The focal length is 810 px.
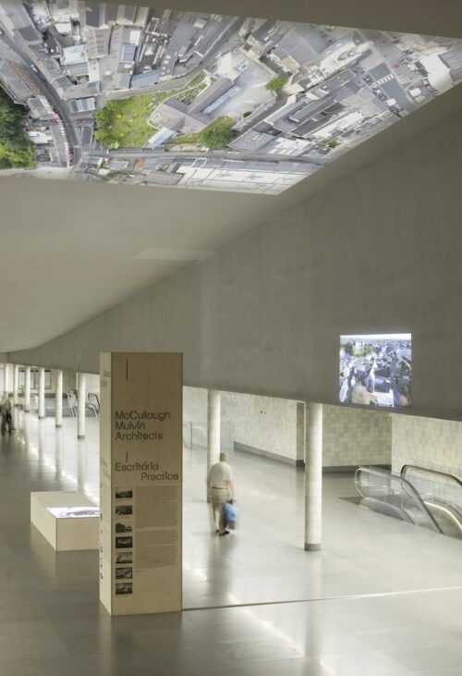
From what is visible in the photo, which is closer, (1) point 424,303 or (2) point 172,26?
(2) point 172,26

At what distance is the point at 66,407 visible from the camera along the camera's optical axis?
60719 mm

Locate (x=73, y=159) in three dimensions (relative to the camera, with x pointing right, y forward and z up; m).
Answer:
(-2.05, 10.52, 2.32)

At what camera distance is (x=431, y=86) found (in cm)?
817

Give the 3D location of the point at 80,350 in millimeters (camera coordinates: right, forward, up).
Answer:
(-5925, 31938, -510)

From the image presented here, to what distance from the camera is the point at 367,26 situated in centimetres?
584

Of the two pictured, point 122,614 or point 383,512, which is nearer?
point 122,614

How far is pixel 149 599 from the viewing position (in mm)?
11461

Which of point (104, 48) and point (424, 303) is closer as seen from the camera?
point (104, 48)

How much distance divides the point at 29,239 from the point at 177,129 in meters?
6.55

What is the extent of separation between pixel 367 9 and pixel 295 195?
7552 millimetres

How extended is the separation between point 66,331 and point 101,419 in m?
21.8

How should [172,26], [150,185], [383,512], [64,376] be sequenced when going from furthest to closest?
1. [64,376]
2. [383,512]
3. [150,185]
4. [172,26]

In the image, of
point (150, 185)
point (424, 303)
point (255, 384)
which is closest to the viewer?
point (424, 303)

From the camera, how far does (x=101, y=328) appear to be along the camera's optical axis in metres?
28.2

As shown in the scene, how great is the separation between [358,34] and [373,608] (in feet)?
27.0

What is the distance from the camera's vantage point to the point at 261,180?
11883 millimetres

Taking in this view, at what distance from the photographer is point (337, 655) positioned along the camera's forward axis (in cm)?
966

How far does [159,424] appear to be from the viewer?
11562 mm

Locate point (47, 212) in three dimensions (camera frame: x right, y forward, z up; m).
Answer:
(-2.99, 13.20, 2.05)

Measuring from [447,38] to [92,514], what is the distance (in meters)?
11.3

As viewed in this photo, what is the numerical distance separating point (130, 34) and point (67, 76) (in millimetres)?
1241

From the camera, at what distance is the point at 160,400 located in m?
11.6
